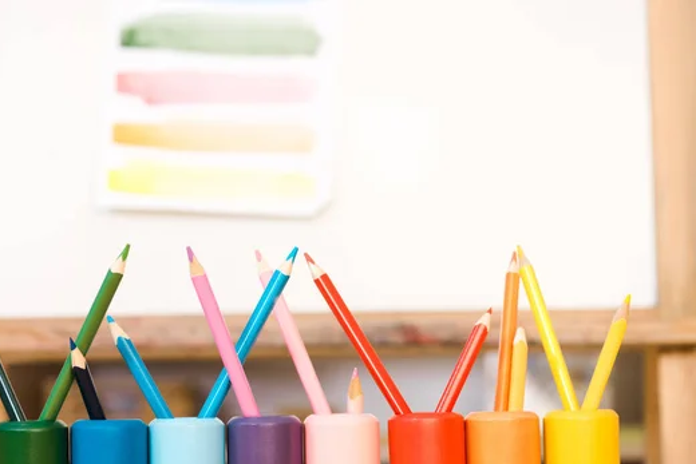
**How wide should I open the fingers to get around the yellow pencil located at (x=548, y=333) (inches)?**
Edge to edge, the yellow pencil located at (x=548, y=333) spans 0.3 inches.

**How far should the jaws open to grab the pink pencil located at (x=222, y=337) (inches)?**
The pink pencil located at (x=222, y=337) is approximately 0.4 inches in width.

**How much jaw opening does the colored pencil located at (x=86, y=334) require (inches)?**
The colored pencil located at (x=86, y=334) is roughly 0.3 inches across.

**Measure the straight-line distance from the yellow pencil located at (x=548, y=333) to the colored pencil located at (x=86, y=334). I need it in inches.**
Between the yellow pencil located at (x=548, y=333) and the colored pencil located at (x=86, y=334), the distance is 10.8 inches.

**Measured side to side, is the red pencil located at (x=358, y=338) larger than 0.8 inches?**
No.

